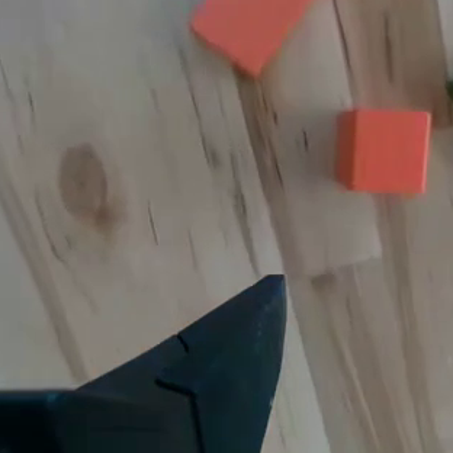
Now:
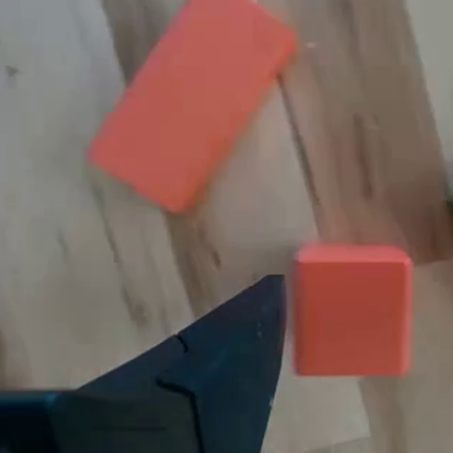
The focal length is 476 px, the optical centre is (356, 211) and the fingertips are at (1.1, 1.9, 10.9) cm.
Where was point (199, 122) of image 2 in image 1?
[277, 6]
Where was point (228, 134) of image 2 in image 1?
[294, 19]
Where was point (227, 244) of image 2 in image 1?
[284, 107]
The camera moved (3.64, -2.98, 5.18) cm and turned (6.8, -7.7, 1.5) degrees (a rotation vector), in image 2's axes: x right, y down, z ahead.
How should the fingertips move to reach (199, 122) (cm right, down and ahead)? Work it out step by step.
In image 1: (277, 6)
Lens distortion: small
With the camera's turn undone = (277, 6) rotated by (-6.8, 7.7, -1.5) degrees = (339, 73)
Parallax in x = 339 − 199 = 140 px
Pixels from centre = 339 − 356 = -17 px
Depth = (focal length × move right − pixels from centre × move ahead) ÷ parallax = (476 × 3.64 − (-17) × 5.18) ÷ 140 = (1732.64 − (-88.06)) ÷ 140 = 1820.7 ÷ 140 = 13.0 cm
Right of the camera = (x − centre x) × depth ÷ focal length = (199 − 356) × 13.0 ÷ 476 = -4.3 cm
Down from the camera = (y − centre y) × depth ÷ focal length = (122 − 211) × 13.0 ÷ 476 = -2.4 cm
From the fingertips = (right, down, depth) − fingertips = (-4.3, -2.4, 13.0) − (1.1, 1.9, 10.9) = (-5.4, -4.3, 2.1) cm
Would the fingertips close on that exact spot? no
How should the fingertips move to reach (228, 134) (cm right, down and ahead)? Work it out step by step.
In image 1: (294, 19)
Lens distortion: small
With the camera's turn undone = (294, 19) rotated by (-6.8, 7.7, -1.5) degrees = (355, 84)
Parallax in x = 355 − 228 = 127 px
Pixels from centre = 355 − 356 = -1 px
Depth = (focal length × move right − pixels from centre × move ahead) ÷ parallax = (476 × 3.64 − (-1) × 5.18) ÷ 127 = (1732.64 − (-5.18)) ÷ 127 = 1737.82 ÷ 127 = 13.7 cm
Right of the camera = (x − centre x) × depth ÷ focal length = (228 − 356) × 13.7 ÷ 476 = -3.7 cm
Down from the camera = (y − centre y) × depth ÷ focal length = (134 − 211) × 13.7 ÷ 476 = -2.2 cm
From the fingertips = (right, down, depth) − fingertips = (-3.7, -2.2, 13.7) − (1.1, 1.9, 10.9) = (-4.8, -4.1, 2.8) cm
Would the fingertips close on that exact spot? no
